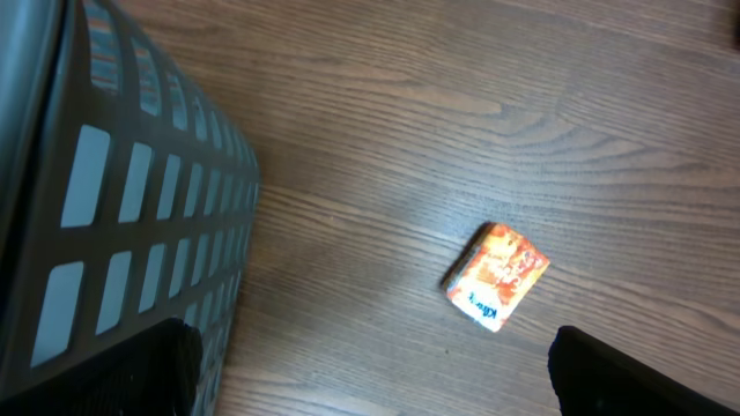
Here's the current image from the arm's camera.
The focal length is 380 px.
How far does the camera sit from the spot at pixel column 347, row 395?
=> 33 cm.
Give me the depth of the spot at pixel column 712, row 27.
=> 33 cm.
From where this photo was taken, how far away is the spot at pixel column 696, row 312?
=> 33 cm.
How far into the scene is the spot at pixel column 349, row 376, counting from the camera?
=> 33 cm.
Say whether the spot at pixel column 393, row 252 is located less than 80 cm from the camera that shot this. Yes or no?
=> Yes.
Length of the straight line joining the spot at pixel column 696, row 312 and the spot at pixel column 417, row 91?
=> 31 cm.
Between the spot at pixel column 349, row 376 and the spot at pixel column 712, row 27, how far is it?
=> 44 cm.
In this picture, how far from the camera is the spot at pixel column 436, row 373?
=> 33 cm.
